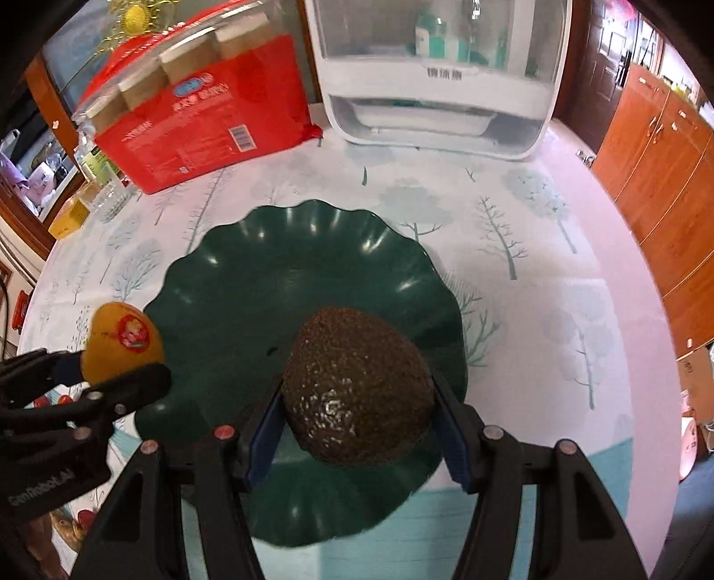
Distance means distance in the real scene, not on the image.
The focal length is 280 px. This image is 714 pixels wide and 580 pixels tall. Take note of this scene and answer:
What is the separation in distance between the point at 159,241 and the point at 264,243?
168mm

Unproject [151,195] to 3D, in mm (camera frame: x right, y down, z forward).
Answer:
(-321, -173, 306)

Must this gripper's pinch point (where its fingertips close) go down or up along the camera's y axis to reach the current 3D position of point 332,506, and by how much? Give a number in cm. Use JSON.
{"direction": "down", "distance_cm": 7.2}

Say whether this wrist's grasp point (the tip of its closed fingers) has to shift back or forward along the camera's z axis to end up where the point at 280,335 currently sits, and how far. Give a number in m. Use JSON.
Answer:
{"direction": "forward", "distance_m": 0.048}

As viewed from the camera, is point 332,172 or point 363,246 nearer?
point 363,246

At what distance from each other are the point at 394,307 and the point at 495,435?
110 millimetres

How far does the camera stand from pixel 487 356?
0.165m

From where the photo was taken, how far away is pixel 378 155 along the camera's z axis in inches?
10.57

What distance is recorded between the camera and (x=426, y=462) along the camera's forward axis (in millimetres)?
119

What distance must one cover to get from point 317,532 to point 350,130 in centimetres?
35.9

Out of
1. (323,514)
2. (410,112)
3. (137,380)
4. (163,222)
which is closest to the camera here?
(137,380)

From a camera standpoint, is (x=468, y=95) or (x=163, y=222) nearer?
(x=468, y=95)

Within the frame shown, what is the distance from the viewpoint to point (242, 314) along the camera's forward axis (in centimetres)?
18.7

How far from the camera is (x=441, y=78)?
0.171 metres

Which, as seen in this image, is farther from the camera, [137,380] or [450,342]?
[450,342]

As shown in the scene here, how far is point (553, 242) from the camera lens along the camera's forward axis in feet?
0.655

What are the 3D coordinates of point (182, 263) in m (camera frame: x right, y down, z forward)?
(-0.148, -0.037, 0.194)

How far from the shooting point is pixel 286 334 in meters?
0.177

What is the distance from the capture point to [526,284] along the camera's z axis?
0.185 metres

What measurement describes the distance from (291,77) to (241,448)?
1.086ft

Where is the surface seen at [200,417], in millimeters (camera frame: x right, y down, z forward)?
(-108, 76, 153)

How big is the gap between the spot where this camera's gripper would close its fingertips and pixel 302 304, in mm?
78

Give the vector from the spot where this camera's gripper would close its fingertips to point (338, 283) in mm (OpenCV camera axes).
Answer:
(-15, -52, 58)

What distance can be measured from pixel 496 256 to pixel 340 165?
7.28 inches

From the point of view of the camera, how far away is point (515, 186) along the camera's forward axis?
234 millimetres

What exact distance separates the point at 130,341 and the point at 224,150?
0.280 meters

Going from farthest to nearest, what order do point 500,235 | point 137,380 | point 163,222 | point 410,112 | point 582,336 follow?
point 163,222, point 410,112, point 500,235, point 582,336, point 137,380
